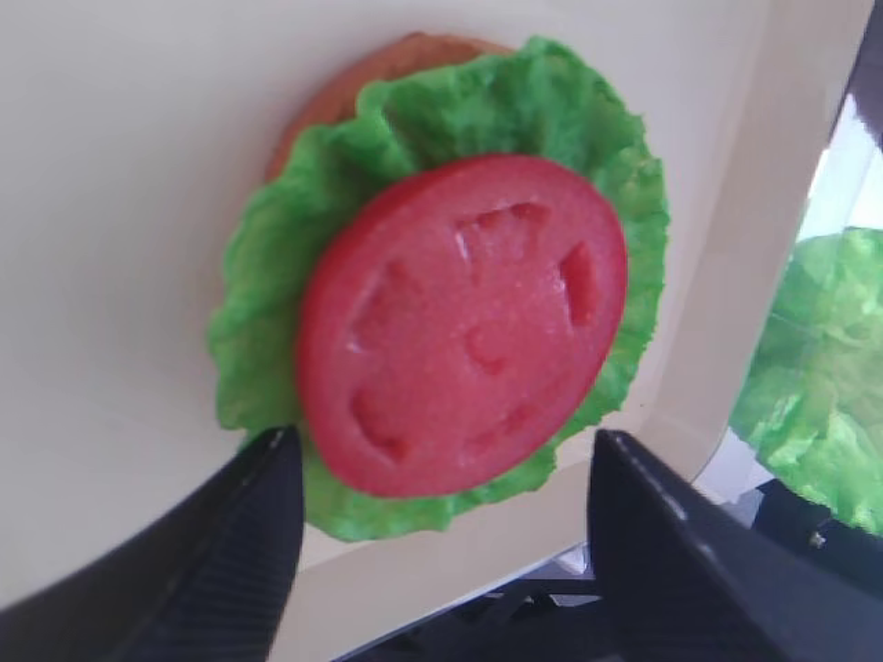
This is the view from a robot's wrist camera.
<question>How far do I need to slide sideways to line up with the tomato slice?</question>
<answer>Right: 0.3 centimeters.</answer>
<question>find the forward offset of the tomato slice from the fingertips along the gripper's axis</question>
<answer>2.2 centimeters.</answer>
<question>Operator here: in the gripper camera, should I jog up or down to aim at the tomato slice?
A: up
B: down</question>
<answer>A: up</answer>
